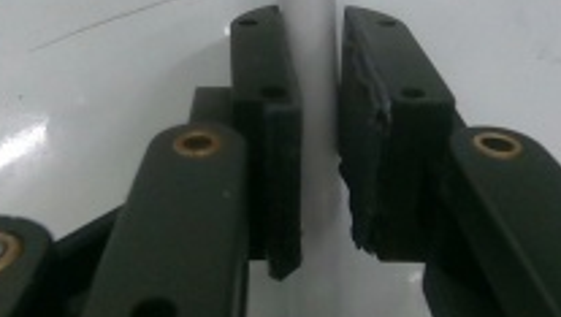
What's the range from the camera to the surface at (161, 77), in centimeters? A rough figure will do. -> approximately 11 cm
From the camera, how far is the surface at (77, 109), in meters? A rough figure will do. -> approximately 0.11 m
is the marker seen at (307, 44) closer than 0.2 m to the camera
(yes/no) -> yes
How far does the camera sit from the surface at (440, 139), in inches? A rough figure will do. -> approximately 3 in
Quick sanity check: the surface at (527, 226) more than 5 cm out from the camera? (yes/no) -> yes
